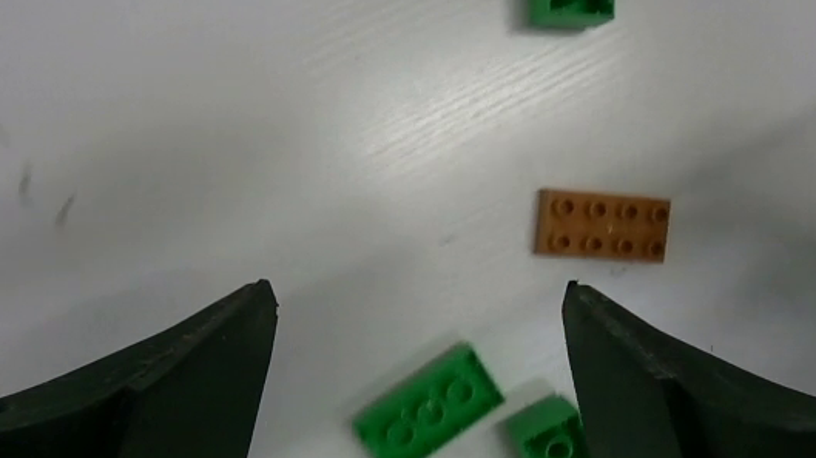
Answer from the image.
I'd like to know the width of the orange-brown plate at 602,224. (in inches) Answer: 1.2 inches.
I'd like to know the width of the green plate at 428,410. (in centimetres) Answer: 3.5 centimetres.
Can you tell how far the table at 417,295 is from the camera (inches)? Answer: 10.7 inches.
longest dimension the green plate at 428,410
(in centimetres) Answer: 6.3 centimetres.
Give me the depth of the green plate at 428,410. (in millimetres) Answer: 272 millimetres.
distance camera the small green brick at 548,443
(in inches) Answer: 10.6 inches.
